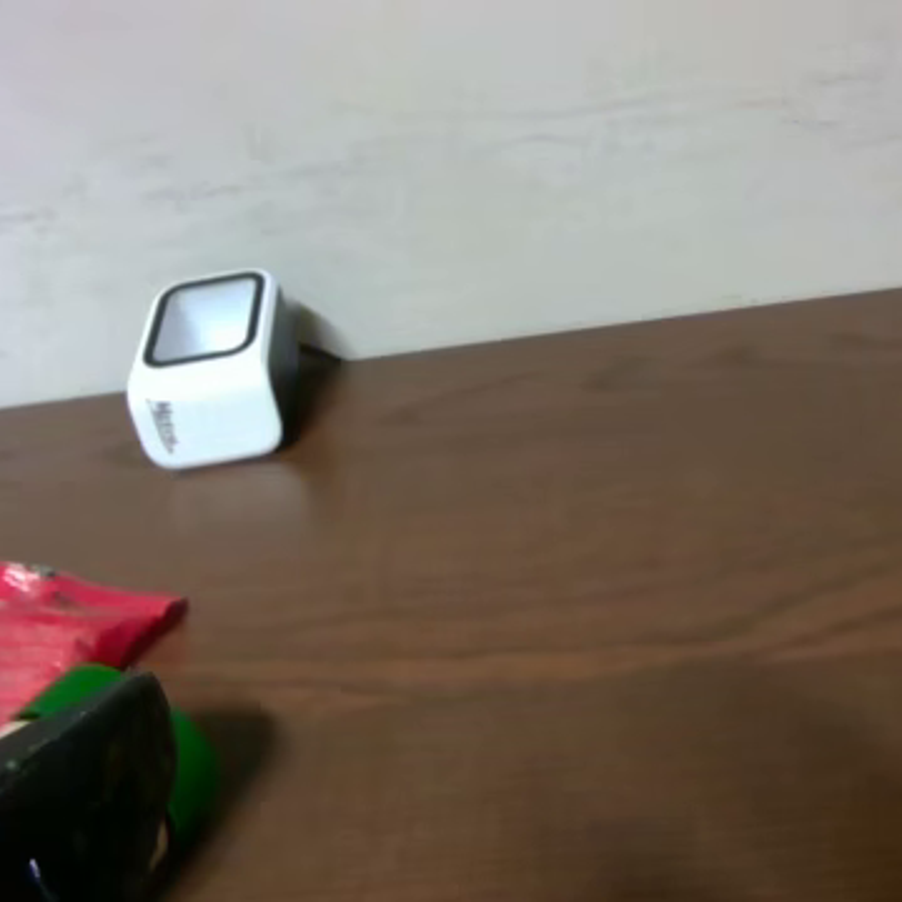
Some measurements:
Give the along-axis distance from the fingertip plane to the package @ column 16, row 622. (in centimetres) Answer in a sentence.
Moving straight along its axis, the tool tip reaches the level of the package @ column 16, row 622 after 20.5 centimetres.
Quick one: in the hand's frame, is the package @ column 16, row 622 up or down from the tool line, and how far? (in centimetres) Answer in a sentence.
The up/down offset of the package @ column 16, row 622 from the tool axis, in gripper coordinates, is 13.7 centimetres down.
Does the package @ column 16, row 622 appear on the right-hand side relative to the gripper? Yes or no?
no
